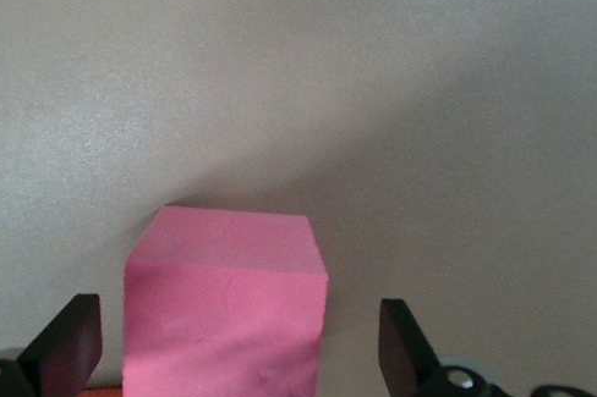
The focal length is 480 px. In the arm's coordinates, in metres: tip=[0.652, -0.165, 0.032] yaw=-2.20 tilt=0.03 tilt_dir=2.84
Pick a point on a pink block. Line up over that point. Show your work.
Pink block: pixel (226, 286)
Spot straight below the gripper: (240, 323)
Error right in the picture ≈ -0.002 m
Error up in the picture ≈ 0.023 m
Picture right, in the arm's axes = (cos(yaw), sin(yaw)) = (cos(-2.20), sin(-2.20)) = (-0.589, -0.808)
Picture up, in the arm's axes = (-sin(yaw), cos(yaw)) = (0.808, -0.589)
Move = error right · picture right + error up · picture up = -0.002 · (-0.589, -0.808) + 0.023 · (0.808, -0.589) = (0.020, -0.012) m
Goal = tip + move = (0.652, -0.165) + (0.020, -0.012) = (0.672, -0.177) m
Distance to move = √(0.020² + (-0.012)²) = 0.023 m
Lined up to begin with (within 0.02 m)? 0.023 ≥ 0.02, so no
